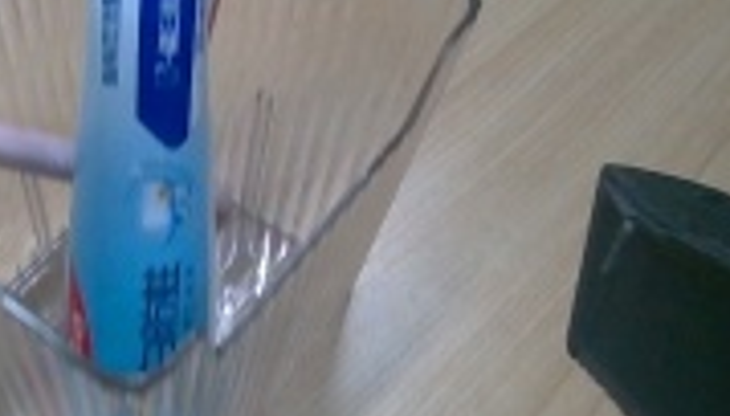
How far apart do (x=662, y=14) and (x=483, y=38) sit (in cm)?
7.0

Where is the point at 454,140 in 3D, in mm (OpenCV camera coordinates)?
(27, -22, 302)

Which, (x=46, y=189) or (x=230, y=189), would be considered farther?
(x=230, y=189)

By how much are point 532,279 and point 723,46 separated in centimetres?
13.4

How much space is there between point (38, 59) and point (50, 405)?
9.0 cm

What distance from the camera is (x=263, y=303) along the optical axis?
0.15 meters

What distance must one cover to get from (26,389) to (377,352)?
0.389ft

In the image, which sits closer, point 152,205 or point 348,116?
point 152,205

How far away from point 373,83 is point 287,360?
6.9cm

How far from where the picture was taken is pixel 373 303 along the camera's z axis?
0.26 m

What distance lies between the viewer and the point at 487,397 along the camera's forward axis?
0.25 meters

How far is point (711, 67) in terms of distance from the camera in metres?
0.34

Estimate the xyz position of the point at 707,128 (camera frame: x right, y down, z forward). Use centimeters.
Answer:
(11.0, -2.6, 32.4)

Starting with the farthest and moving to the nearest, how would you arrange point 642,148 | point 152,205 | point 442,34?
point 642,148 → point 442,34 → point 152,205

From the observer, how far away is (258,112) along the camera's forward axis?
0.772 feet

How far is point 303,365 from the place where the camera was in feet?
0.80

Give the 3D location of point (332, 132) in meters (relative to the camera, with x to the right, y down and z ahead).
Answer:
(-0.009, -0.019, 0.226)

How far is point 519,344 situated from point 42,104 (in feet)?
0.48

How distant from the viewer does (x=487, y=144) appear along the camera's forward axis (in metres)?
0.30

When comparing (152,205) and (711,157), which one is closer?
(152,205)

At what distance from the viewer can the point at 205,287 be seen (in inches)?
7.26

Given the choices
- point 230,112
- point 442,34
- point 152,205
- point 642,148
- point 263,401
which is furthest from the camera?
point 642,148

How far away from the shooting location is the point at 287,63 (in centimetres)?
21.9
